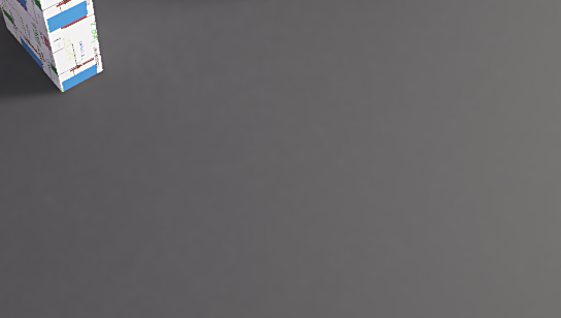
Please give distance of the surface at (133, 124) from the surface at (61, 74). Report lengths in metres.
0.067m.

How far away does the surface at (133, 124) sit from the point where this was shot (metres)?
0.541m.

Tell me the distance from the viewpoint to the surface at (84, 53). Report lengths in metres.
0.532m.

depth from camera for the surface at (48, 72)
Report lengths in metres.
0.547m.

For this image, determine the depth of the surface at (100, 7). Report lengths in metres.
0.601m.

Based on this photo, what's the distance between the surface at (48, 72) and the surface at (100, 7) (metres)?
0.088m.

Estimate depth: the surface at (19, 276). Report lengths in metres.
0.463m.

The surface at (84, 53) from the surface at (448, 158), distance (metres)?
0.304m.

